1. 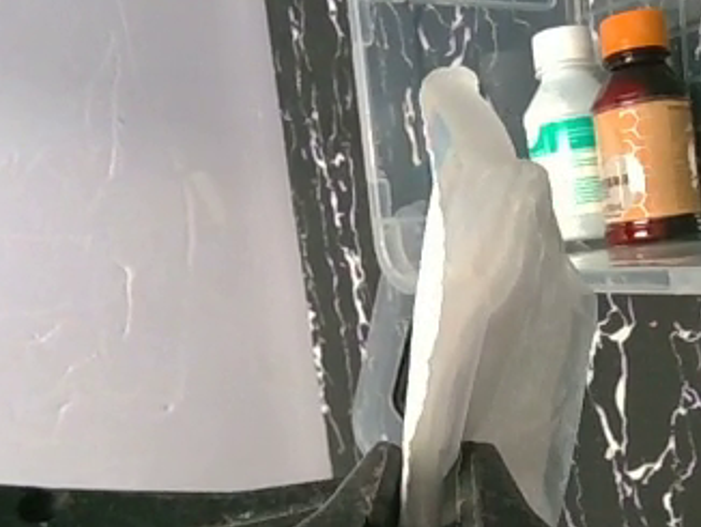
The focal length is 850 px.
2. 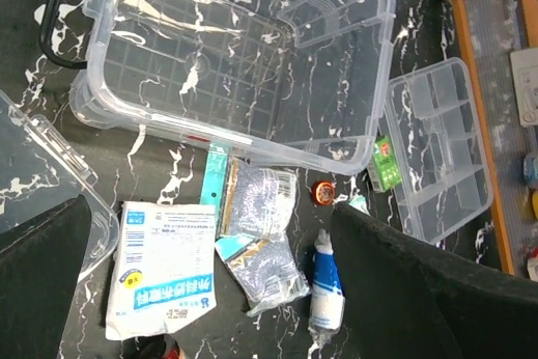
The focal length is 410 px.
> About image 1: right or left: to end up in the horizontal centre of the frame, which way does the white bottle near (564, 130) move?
Left.
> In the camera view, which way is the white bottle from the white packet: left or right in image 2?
Right.
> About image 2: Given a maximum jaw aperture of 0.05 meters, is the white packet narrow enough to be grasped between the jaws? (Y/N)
N.
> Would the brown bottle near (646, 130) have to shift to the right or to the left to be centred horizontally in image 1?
Left.
